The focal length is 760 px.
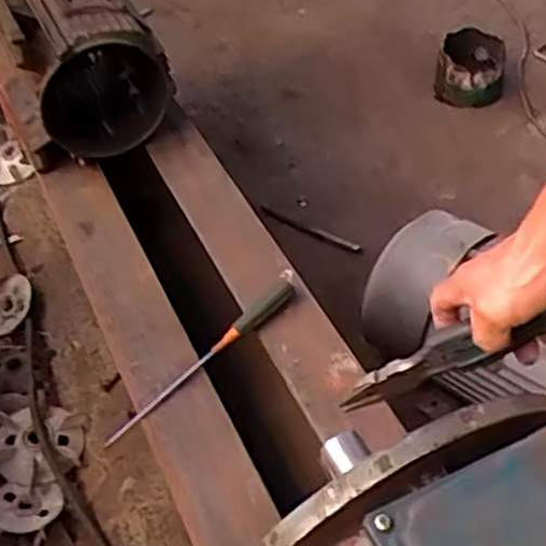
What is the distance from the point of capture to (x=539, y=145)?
61.19 inches

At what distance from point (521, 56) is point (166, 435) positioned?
4.373 feet

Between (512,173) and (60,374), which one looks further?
(512,173)

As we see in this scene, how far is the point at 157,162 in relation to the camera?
1.025 meters

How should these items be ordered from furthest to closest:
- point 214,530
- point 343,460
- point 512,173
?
point 512,173 > point 214,530 > point 343,460

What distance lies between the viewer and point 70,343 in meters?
1.316

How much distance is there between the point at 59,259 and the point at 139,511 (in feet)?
1.809

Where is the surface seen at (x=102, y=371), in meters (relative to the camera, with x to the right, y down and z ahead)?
(-0.280, 0.161, 1.251)

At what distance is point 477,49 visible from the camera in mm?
1602

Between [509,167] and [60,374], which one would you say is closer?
[60,374]

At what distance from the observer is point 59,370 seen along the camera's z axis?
50.81 inches

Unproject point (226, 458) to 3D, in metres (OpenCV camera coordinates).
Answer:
(-0.045, 0.180, 0.740)

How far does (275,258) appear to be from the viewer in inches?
34.43

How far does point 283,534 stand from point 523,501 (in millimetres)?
142

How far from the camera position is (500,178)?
5.049 feet

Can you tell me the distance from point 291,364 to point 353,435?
0.694 feet

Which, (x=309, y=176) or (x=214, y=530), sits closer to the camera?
(x=214, y=530)

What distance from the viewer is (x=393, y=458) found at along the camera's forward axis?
419 millimetres

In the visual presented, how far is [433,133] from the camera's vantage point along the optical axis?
64.26 inches

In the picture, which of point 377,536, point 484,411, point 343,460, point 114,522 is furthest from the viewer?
point 114,522

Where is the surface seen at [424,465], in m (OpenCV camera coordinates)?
(0.084, 0.108, 0.424)

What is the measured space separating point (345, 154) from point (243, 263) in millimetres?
829

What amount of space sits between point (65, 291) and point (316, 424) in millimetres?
762
